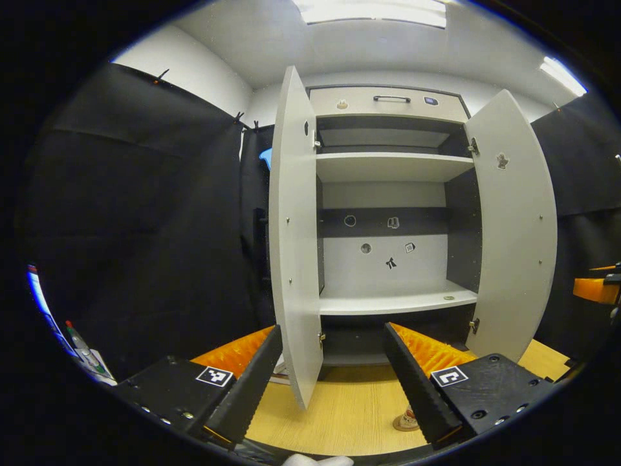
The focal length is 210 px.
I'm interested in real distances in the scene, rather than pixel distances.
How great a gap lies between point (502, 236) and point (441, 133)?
431 mm

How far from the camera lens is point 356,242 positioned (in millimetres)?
723

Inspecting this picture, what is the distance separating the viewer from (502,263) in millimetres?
328

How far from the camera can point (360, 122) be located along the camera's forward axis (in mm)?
517

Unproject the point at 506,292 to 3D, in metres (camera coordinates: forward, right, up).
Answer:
(0.295, 0.439, -0.154)

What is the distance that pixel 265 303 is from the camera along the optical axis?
1185 millimetres

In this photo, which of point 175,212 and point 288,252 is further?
point 175,212

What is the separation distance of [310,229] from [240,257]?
0.838 metres

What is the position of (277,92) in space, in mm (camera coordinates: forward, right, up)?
(1373, -337, 1337)

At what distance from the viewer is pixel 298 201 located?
34.6 centimetres

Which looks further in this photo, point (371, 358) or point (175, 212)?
point (175, 212)

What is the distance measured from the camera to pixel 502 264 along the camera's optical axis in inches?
12.80

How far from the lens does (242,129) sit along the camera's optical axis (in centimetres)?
104.4

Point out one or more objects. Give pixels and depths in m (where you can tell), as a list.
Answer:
- table (342, 414)
- round coaster (405, 424)
- cabinet (389, 103): 0.453 m

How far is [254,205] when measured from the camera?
1136 millimetres

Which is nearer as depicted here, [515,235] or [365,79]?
[515,235]

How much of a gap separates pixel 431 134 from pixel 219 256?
1084 millimetres

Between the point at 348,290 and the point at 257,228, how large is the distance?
2.278 feet
